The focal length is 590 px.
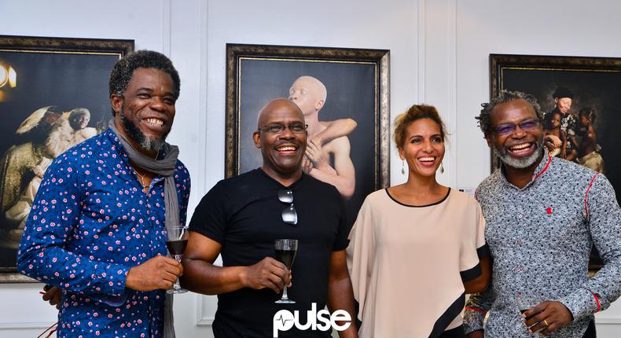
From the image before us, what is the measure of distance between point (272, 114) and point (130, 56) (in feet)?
2.02

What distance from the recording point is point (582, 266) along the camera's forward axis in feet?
8.50

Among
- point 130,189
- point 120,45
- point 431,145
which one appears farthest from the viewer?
point 120,45

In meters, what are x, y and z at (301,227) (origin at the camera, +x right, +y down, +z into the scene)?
(-0.04, 0.24, 2.42)

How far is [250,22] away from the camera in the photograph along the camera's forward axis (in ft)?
13.0

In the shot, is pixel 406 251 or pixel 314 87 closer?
pixel 406 251

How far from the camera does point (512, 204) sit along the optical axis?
2707 mm

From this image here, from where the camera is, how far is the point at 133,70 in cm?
229

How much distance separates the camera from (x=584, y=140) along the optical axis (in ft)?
13.5

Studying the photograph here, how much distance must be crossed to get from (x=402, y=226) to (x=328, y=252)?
370mm

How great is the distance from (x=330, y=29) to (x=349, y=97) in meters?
0.49

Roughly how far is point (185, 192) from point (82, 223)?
2.01ft

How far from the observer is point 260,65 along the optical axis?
3.89 metres

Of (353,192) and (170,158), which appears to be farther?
(353,192)

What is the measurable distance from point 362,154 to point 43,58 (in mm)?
2131

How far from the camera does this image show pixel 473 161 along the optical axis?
4102 millimetres

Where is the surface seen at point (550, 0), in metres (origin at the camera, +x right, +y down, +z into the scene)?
(1.70, -1.20, 4.21)

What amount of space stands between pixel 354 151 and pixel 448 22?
1.13 metres

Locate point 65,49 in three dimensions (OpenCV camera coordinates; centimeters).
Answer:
(-155, -76, 377)

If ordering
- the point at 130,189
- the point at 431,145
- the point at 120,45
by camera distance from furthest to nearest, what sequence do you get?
the point at 120,45 > the point at 431,145 > the point at 130,189

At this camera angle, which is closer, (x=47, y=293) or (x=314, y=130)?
(x=47, y=293)

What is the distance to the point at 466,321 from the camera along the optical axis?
9.50 ft

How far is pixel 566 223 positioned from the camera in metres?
2.57
